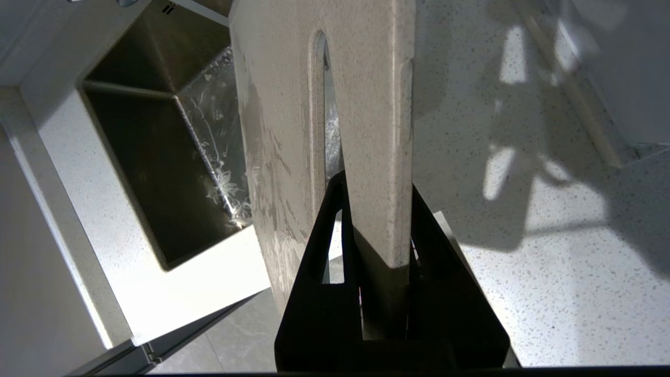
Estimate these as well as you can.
Measured from the camera, the spot at (x=144, y=192) is 67.5 cm away.
Between the spot at (x=140, y=196) and the spot at (x=424, y=69), the greater distance from the camera belongs to the spot at (x=140, y=196).
The depth of the spot at (x=579, y=333) is 38.1 cm.
Along the camera's viewing axis, the spot at (x=162, y=327) is 65.2 cm out.
The spot at (x=185, y=182) appears at a camera distance of 76.0 cm.
